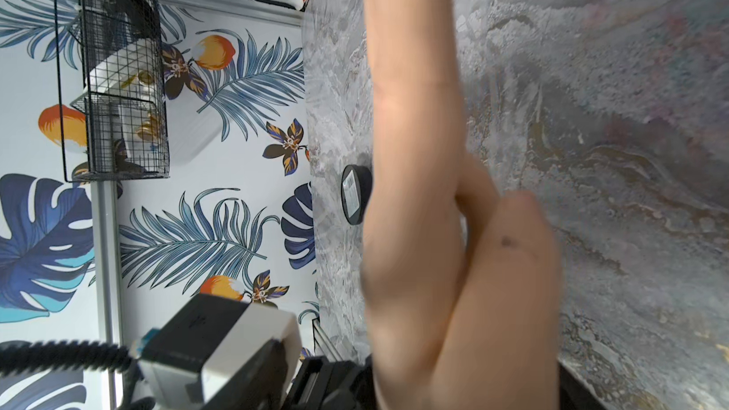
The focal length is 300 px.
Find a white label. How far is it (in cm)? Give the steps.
Pixel: (349, 185)
Opposite edges: (347, 175), (353, 213)
Size in pixels = √((353 − 347)² + (213 − 175)²) = 38 px
Physical size ≈ 5.3 cm
Depth = focal length × physical size / size in pixels = 300 × 5.3 / 38 = 41.8 cm
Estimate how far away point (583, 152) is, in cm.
16.9
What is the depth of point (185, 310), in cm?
13.3
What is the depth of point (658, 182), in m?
0.140
